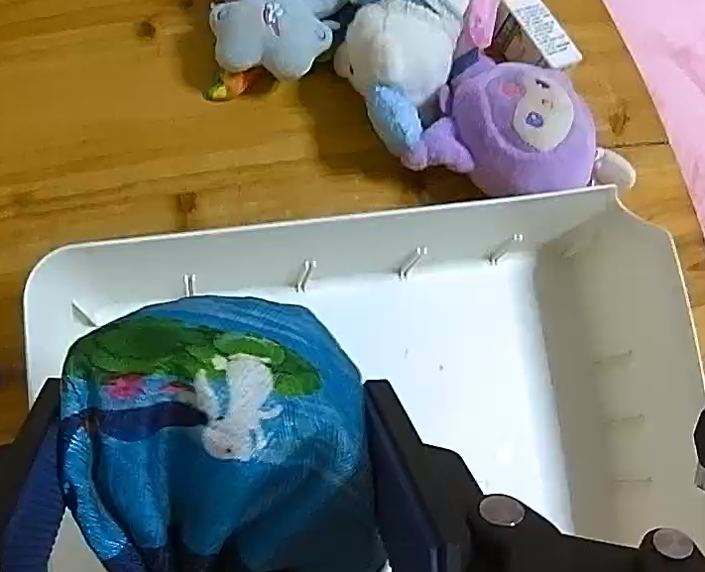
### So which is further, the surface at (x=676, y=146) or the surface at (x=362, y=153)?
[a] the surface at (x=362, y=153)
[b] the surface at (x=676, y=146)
b

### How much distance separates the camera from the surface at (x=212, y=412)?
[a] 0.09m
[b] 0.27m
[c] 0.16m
a

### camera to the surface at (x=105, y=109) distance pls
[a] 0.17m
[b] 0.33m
b

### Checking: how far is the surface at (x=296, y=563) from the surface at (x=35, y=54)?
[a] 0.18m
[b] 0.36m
b

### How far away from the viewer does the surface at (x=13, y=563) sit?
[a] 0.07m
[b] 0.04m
a

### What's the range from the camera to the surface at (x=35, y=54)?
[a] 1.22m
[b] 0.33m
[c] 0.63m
b

